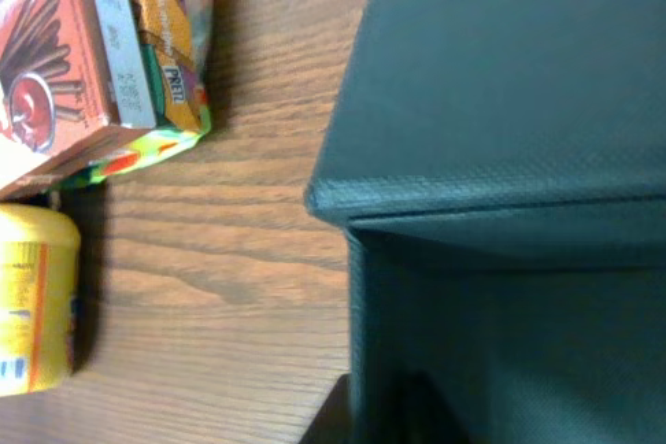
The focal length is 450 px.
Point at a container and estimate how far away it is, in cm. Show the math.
Location: (11, 244)
Opposite edges: (11, 204), (11, 393)
Apparent size = 393 - 204 = 189 px
Real size ≈ 9.1 cm
Distance = focal length * real size / apparent size = 450 * 9.1 / 189 = 21.7 cm
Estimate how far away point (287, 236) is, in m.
0.201
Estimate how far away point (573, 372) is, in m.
0.137
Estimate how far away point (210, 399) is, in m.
0.205
